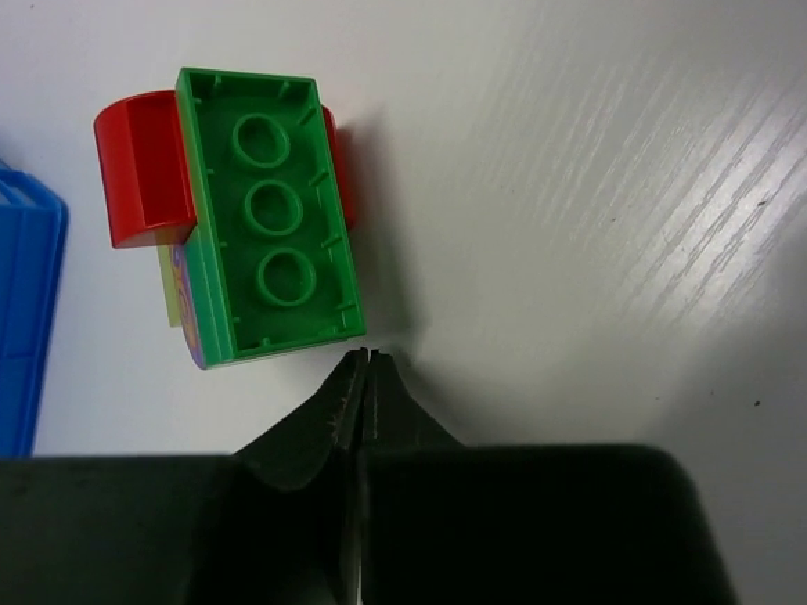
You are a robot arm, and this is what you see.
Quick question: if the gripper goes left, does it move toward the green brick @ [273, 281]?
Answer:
yes
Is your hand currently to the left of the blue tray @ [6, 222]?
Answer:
no
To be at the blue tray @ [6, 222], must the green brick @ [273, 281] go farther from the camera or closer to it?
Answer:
farther
